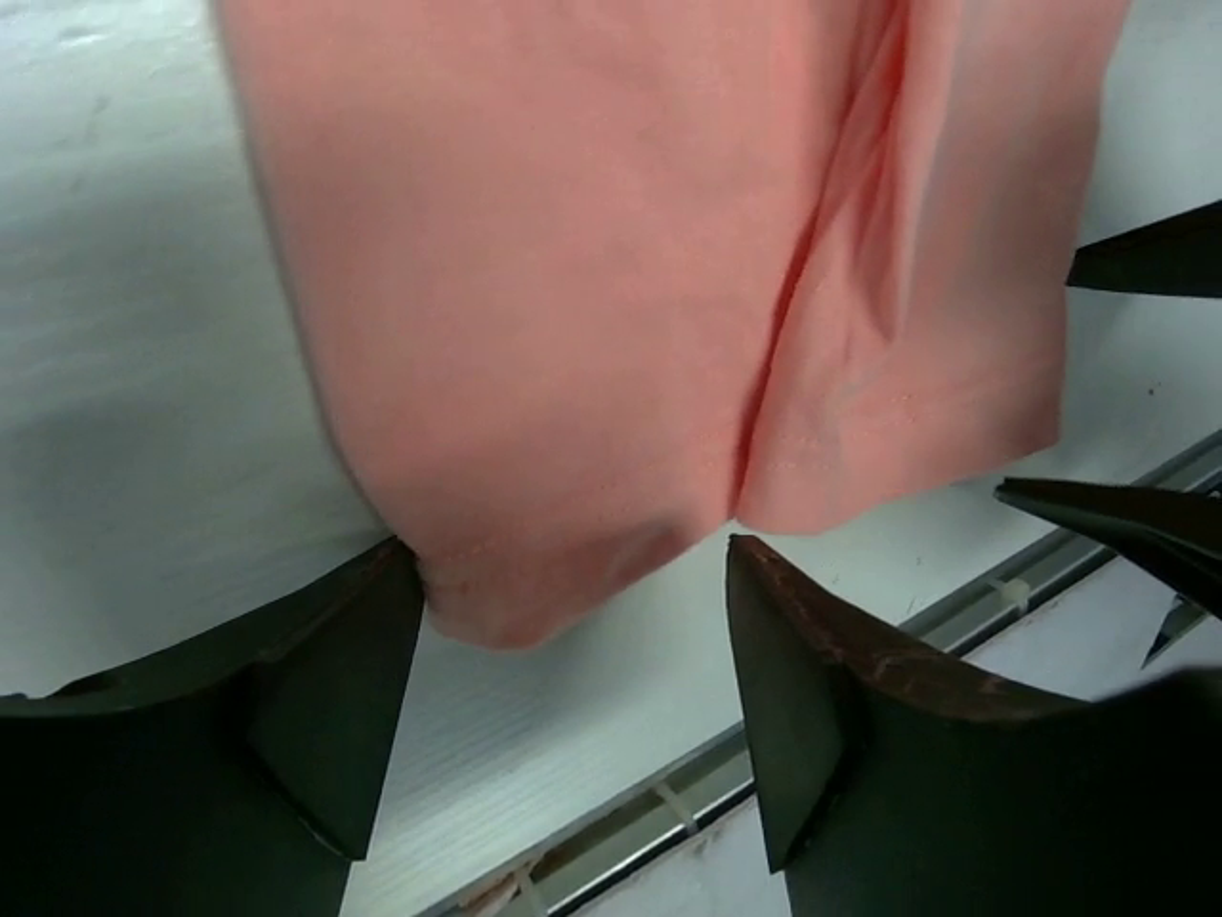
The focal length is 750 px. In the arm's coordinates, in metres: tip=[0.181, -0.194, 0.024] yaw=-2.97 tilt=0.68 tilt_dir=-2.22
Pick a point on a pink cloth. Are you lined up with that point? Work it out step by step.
Pink cloth: at (652, 272)
Where the gripper would land, going straight down: (547, 528)
Gap right in the picture ≈ 0.027 m
Gap up in the picture ≈ 0.049 m
Picture right, in the arm's axes = (cos(yaw), sin(yaw)) = (cos(-2.97), sin(-2.97)) = (-0.985, -0.171)
Picture up, in the arm's axes = (-sin(yaw), cos(yaw)) = (0.171, -0.985)
Move = gap right · picture right + gap up · picture up = 0.027 · (-0.985, -0.171) + 0.049 · (0.171, -0.985) = (-0.018, -0.053) m
New position = tip + move = (0.181, -0.194) + (-0.018, -0.053) = (0.163, -0.247) m
Length of the move = √((-0.018)² + (-0.053)²) = 0.056 m
Lined up (within 0.02 m)? 0.056 ≥ 0.02, so no
